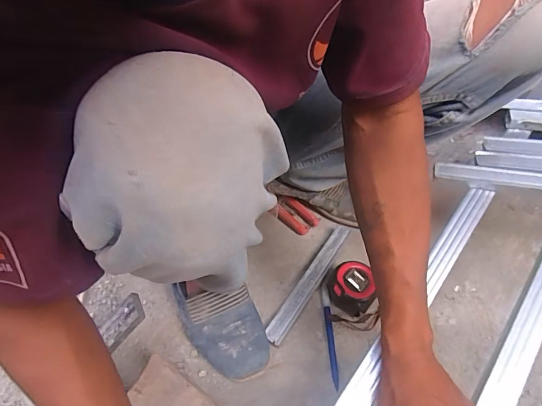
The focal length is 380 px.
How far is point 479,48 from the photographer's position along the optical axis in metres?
0.383

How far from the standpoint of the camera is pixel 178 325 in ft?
1.795

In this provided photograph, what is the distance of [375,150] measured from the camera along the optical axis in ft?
1.187

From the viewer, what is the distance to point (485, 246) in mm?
637

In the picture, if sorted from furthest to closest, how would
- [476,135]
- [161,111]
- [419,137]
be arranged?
[476,135]
[419,137]
[161,111]

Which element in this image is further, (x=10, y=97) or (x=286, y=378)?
(x=286, y=378)

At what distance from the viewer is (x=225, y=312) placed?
51.1cm

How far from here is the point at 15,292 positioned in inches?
10.50

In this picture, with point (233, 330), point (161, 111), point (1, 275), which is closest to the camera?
point (161, 111)

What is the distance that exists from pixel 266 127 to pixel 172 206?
0.216 feet

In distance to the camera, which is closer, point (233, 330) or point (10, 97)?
point (10, 97)

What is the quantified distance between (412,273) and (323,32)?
23.0cm

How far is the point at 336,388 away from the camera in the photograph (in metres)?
0.502

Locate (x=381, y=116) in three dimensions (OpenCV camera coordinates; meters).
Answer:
(0.101, -0.080, 0.350)

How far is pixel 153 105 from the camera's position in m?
0.176

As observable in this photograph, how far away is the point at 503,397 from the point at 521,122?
393mm

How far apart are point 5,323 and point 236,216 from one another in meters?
0.250

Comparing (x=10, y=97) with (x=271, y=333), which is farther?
(x=271, y=333)

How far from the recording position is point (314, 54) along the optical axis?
0.288 metres

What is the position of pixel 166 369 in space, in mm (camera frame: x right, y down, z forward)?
(-126, 200, 452)

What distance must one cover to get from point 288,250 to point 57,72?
0.490 metres

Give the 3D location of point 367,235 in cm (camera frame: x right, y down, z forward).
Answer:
(9.6, 3.3, 38.2)

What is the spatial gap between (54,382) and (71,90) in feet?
0.808
